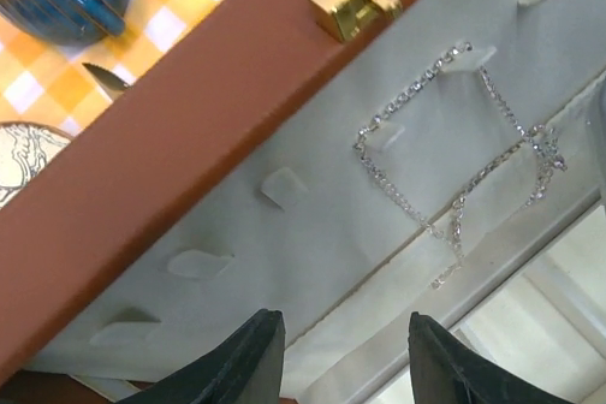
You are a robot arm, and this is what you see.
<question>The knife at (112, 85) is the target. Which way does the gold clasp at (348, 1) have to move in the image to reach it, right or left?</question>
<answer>left</answer>
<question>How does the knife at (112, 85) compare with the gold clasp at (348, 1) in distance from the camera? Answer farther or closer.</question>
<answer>farther</answer>
